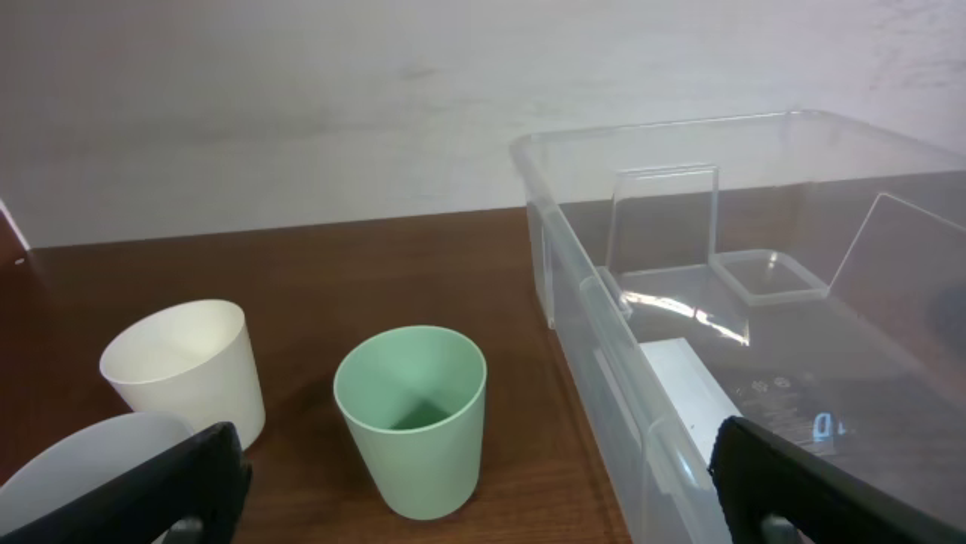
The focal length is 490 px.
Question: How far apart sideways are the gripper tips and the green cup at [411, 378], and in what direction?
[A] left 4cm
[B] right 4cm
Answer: A

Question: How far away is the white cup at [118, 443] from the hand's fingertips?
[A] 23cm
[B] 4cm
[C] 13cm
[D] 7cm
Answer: A

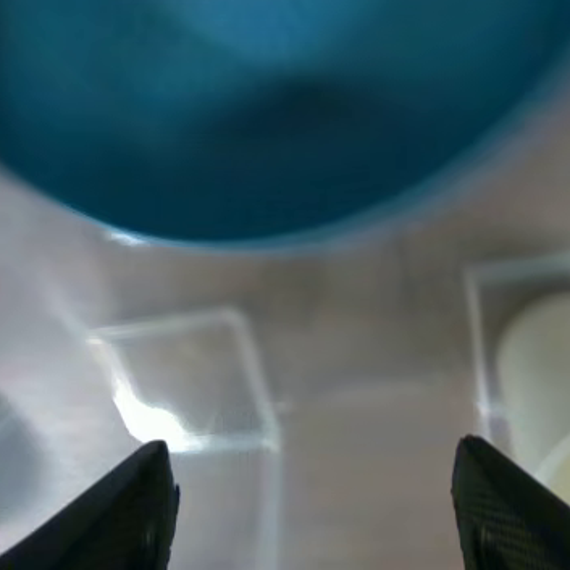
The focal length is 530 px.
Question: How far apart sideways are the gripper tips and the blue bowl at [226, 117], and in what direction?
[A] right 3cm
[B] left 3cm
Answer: B

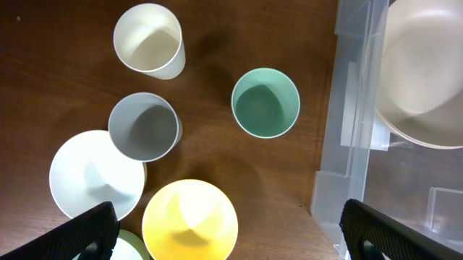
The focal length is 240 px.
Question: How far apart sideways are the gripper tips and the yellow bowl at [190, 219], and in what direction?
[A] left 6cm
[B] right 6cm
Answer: A

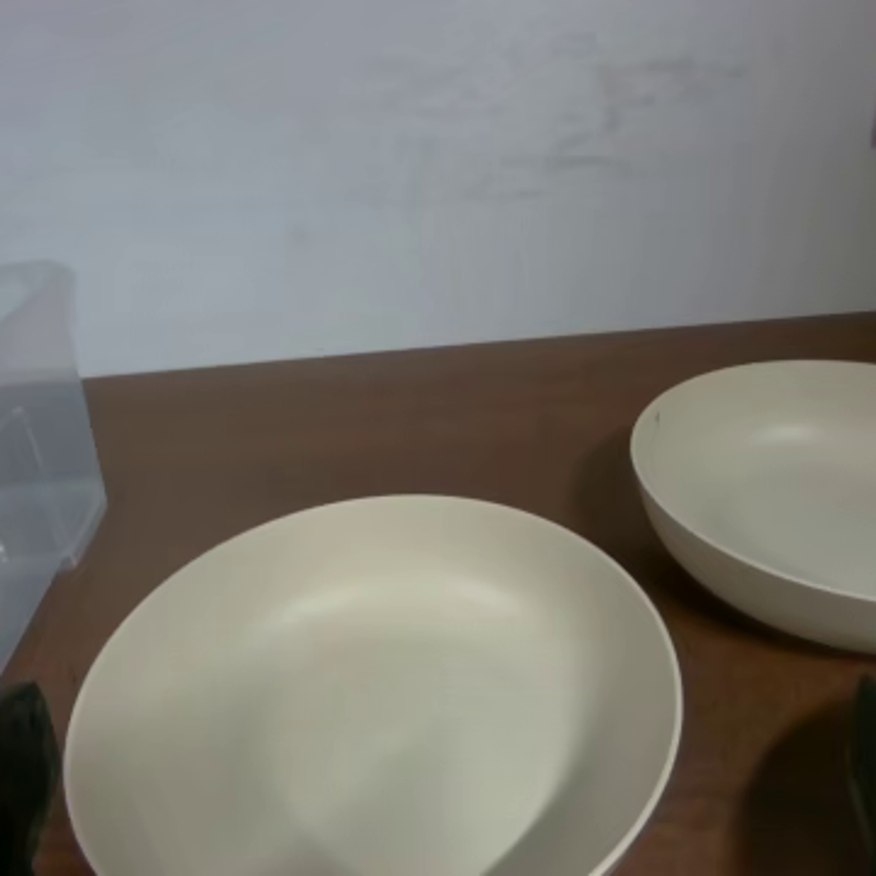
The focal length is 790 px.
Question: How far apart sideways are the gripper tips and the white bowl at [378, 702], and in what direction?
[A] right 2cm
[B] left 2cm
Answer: B

